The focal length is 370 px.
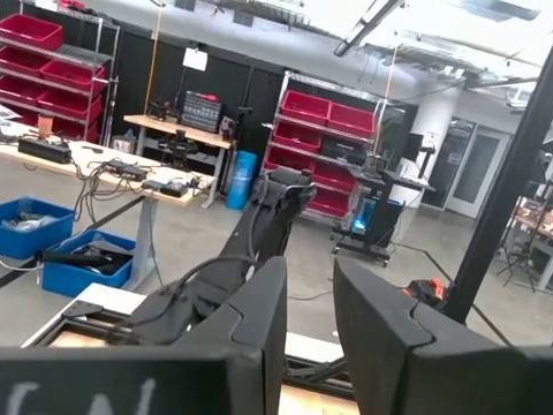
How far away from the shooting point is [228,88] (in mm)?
4654

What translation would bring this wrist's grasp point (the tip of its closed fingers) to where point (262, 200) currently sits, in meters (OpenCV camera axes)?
(-0.033, -0.032, 0.471)

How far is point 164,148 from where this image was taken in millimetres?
4496

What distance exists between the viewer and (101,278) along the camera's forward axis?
7.104 ft

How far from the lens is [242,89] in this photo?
15.264 feet

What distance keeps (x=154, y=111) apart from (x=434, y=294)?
3.88 meters

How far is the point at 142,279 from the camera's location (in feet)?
8.01

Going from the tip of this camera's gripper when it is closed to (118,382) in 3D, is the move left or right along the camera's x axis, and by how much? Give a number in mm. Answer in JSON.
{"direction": "left", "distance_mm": 25}

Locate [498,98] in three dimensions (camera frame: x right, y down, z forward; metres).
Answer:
(2.875, -1.412, 4.807)

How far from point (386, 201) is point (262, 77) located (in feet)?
7.02

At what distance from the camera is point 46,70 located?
13.955 ft

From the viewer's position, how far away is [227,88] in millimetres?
4654

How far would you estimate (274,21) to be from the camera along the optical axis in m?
4.65

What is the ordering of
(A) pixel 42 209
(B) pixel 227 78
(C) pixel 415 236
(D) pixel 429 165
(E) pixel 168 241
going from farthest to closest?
(C) pixel 415 236
(B) pixel 227 78
(D) pixel 429 165
(E) pixel 168 241
(A) pixel 42 209

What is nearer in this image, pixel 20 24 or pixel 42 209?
pixel 42 209

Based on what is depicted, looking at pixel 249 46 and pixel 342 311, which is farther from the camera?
pixel 249 46

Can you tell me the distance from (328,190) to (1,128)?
130.85 inches

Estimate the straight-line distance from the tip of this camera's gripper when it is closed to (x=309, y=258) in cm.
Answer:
370.7

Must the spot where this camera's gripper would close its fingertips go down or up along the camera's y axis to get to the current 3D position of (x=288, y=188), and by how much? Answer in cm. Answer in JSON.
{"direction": "up", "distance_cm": 5.0}

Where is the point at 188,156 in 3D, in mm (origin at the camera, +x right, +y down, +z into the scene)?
(-1064, -618, 4511)

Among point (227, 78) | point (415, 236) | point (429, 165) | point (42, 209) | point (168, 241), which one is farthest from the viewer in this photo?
point (415, 236)

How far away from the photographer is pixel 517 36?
3.92 meters

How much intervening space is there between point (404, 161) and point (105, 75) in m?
3.66

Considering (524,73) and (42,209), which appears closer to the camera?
(42,209)

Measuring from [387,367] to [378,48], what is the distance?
5.26 m

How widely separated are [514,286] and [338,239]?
236.7cm

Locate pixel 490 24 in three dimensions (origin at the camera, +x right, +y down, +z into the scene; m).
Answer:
(2.268, -1.939, 3.936)
